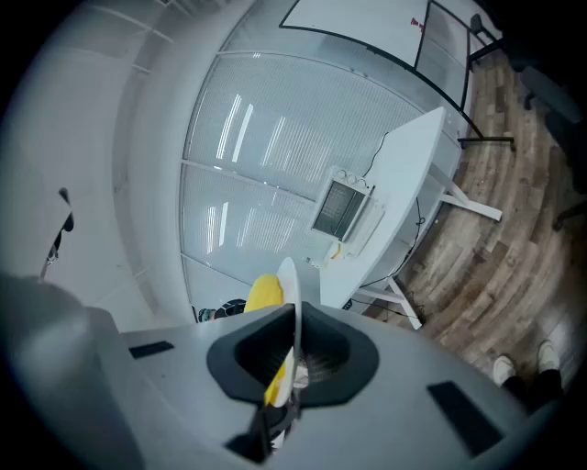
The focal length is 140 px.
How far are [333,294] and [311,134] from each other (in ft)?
3.544

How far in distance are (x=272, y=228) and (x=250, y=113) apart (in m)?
0.953

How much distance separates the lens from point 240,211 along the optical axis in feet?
3.795

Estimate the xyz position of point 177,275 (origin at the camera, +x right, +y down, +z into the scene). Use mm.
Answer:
(-1661, 603, 1564)

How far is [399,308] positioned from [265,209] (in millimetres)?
1516

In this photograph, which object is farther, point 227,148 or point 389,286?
point 389,286

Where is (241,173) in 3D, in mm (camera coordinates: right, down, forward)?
(-434, -482, 1035)

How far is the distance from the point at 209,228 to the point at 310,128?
125.6 cm

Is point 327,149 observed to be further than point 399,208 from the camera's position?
Yes

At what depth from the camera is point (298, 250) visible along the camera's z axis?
1.237m

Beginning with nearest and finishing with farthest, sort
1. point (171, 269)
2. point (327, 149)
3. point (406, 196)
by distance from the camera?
point (406, 196) < point (327, 149) < point (171, 269)

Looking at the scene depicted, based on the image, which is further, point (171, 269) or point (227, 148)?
point (171, 269)

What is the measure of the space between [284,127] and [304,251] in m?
1.018

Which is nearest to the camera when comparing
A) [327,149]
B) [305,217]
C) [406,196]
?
[406,196]

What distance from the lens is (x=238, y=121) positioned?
0.871 meters

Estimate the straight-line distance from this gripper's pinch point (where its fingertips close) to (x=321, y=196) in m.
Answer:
0.738

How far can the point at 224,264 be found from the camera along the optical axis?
1.408 m

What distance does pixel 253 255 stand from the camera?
51.70 inches

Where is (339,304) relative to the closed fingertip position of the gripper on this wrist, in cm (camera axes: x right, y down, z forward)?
(23.2, 30.4, 52.6)

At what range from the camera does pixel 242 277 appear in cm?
144.3

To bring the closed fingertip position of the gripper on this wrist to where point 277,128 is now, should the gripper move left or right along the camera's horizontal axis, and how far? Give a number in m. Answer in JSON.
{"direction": "left", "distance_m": 0.123}

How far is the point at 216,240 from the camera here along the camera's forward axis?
4.271 ft

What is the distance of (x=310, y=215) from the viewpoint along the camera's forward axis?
3.635 ft

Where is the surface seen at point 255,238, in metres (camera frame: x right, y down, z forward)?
(-0.363, 0.046, 1.238)

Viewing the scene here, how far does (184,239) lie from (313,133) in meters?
1.679

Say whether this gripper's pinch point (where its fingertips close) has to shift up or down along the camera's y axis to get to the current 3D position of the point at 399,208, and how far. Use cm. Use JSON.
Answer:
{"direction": "up", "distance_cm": 14.8}

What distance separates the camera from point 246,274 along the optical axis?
55.88 inches
